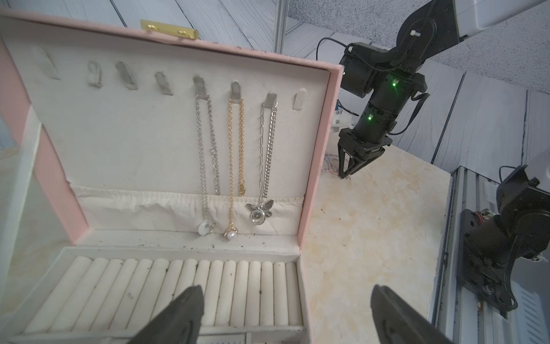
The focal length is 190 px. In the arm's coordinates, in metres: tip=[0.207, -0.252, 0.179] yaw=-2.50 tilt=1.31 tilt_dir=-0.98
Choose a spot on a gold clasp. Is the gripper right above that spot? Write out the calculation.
Gold clasp: at (186, 32)
Going straight down, the gripper lands at: (261, 339)
Error right in the image ≈ -0.069 m
Error up in the image ≈ 0.104 m
Image right, in the arm's axes = (cos(yaw), sin(yaw)) = (cos(-2.50), sin(-2.50)) = (-0.801, -0.598)
Image up, in the arm's axes = (-sin(yaw), cos(yaw)) = (0.598, -0.801)
Move = error right · image right + error up · image up = -0.069 · (-0.801, -0.598) + 0.104 · (0.598, -0.801) = (0.117, -0.042) m
Goal = tip + move = (0.207, -0.252) + (0.117, -0.042) = (0.324, -0.294) m
Length of the move = √(0.117² + (-0.042)²) = 0.124 m
Lined up (within 0.02 m)? 0.124 ≥ 0.02, so no
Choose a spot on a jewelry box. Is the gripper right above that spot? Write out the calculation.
Jewelry box: at (107, 93)
Going straight down, the gripper lands at: (261, 339)
Error right in the image ≈ -0.131 m
Error up in the image ≈ 0.105 m
Image right, in the arm's axes = (cos(yaw), sin(yaw)) = (cos(-2.50), sin(-2.50)) = (-0.801, -0.598)
Image up, in the arm's axes = (-sin(yaw), cos(yaw)) = (0.598, -0.801)
Move = error right · image right + error up · image up = -0.131 · (-0.801, -0.598) + 0.105 · (0.598, -0.801) = (0.168, -0.006) m
Goal = tip + move = (0.207, -0.252) + (0.168, -0.006) = (0.375, -0.258) m
Length of the move = √(0.168² + (-0.006)²) = 0.168 m
Lined up (within 0.02 m)? 0.168 ≥ 0.02, so no
